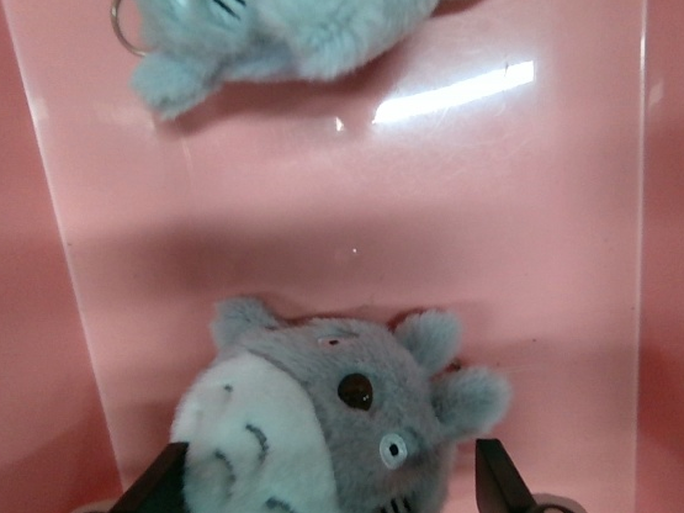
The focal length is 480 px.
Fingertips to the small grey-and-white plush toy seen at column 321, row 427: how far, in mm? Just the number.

44

